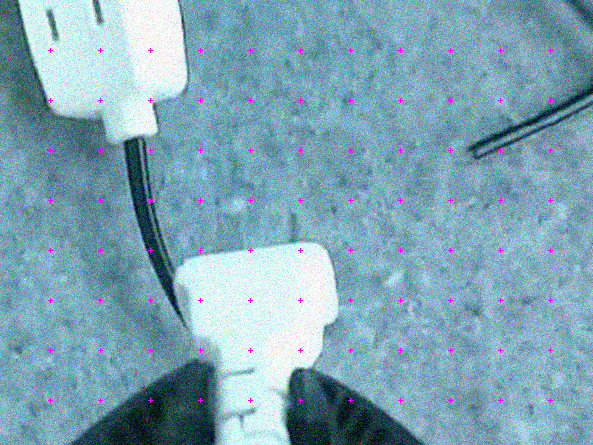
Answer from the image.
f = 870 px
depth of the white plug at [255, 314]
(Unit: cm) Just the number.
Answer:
13.1
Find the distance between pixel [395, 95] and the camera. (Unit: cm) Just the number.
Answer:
20.9
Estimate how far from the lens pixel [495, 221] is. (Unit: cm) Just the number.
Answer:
21.0
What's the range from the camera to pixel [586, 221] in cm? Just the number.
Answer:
21.1
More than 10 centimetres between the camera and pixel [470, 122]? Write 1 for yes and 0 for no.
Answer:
1
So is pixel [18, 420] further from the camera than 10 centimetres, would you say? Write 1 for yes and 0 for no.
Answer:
1
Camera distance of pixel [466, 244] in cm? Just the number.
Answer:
21.0
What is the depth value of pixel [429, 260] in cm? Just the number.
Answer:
21.0
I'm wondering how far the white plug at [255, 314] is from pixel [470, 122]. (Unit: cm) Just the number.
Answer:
10.0
